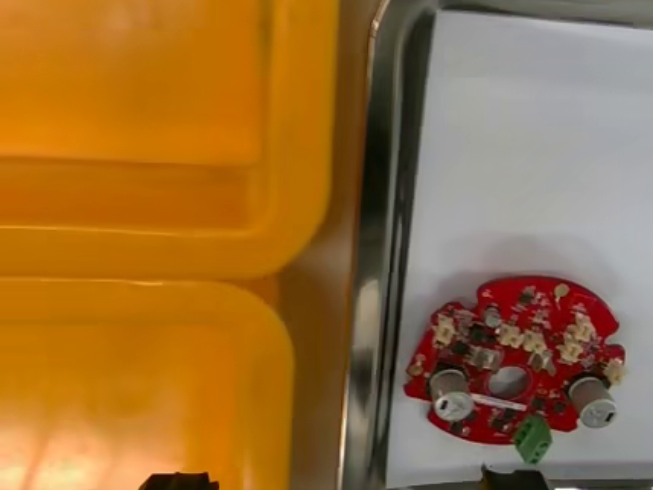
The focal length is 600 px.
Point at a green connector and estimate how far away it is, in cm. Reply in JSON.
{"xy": [533, 439], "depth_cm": 26.1}
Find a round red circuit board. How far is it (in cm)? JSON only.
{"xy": [516, 350], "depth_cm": 24.9}
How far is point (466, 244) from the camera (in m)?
0.25
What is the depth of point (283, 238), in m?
0.17
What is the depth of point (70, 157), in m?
0.22
